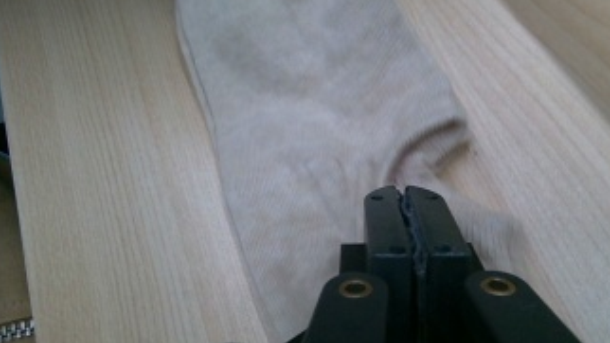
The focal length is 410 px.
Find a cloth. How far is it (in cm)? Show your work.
Pixel: (336, 122)
Edge pixels: (218, 158), (446, 81)
Size in the image = √((446 - 218)² + (158 - 81)²) = 241 px
Real size ≈ 8.8 cm
Depth = focal length × real size / size in the image = 410 × 8.8 / 241 = 15.0 cm
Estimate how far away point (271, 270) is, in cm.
13.5
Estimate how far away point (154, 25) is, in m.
0.18
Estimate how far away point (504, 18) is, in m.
0.16
